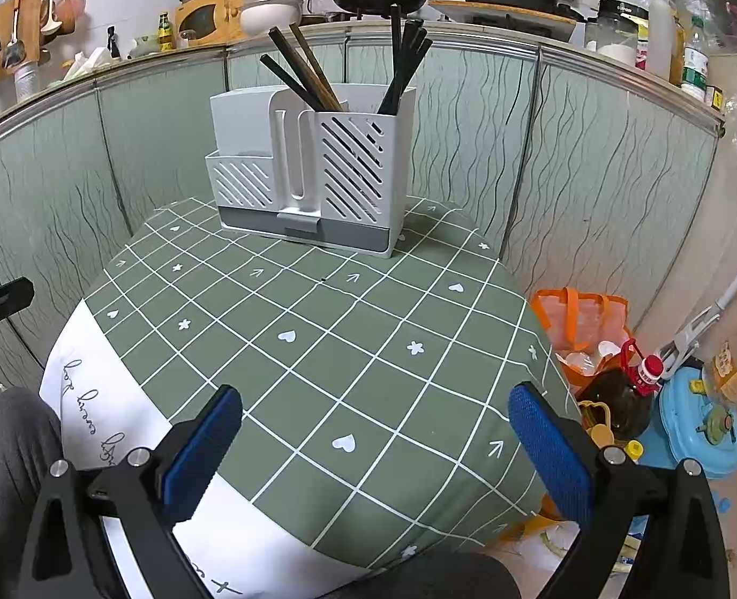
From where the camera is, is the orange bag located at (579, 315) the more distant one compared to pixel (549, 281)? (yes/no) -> no
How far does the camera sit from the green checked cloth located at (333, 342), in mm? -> 279 mm
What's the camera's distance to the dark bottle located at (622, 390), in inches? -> 16.9 in
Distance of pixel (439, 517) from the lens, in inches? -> 7.3 in
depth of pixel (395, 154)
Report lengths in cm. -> 29.1 cm
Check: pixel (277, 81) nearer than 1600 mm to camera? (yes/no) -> yes
